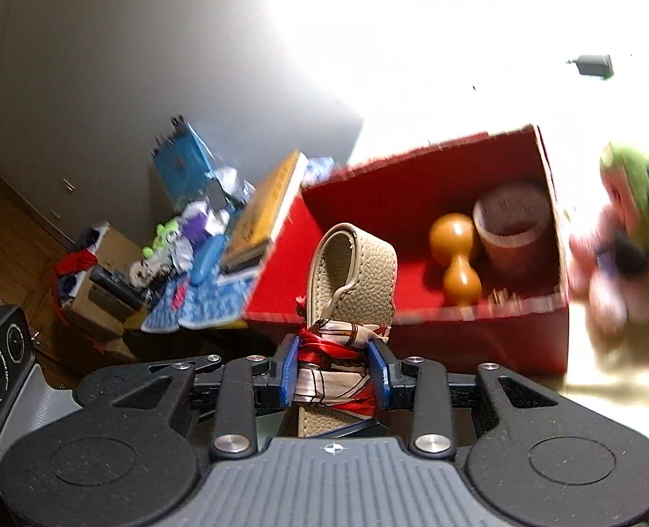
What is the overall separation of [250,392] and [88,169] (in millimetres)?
1576

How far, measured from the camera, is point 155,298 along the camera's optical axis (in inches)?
36.45

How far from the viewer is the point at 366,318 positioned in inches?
5.68

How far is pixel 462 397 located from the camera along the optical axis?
0.289 feet

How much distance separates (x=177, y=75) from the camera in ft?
2.434

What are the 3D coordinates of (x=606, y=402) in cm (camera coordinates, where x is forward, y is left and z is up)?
(19.2, -23.1, -11.6)

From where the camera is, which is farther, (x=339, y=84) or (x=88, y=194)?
(x=88, y=194)

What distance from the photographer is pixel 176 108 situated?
83.4 cm

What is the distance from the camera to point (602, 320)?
0.215m

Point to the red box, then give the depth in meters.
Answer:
[481, 334], 0.210 meters

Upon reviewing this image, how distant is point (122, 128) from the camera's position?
37.17 inches

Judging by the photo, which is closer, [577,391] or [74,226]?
[577,391]

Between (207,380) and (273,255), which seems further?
(273,255)

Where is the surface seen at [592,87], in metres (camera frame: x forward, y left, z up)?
(0.378, -0.440, 0.293)

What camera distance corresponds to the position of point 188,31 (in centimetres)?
62.5

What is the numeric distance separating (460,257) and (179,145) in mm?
861

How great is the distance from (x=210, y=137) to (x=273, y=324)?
30.59 inches

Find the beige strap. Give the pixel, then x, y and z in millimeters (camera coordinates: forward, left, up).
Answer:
(356, 265), at (143, -14, -1)

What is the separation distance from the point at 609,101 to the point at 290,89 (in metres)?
0.658
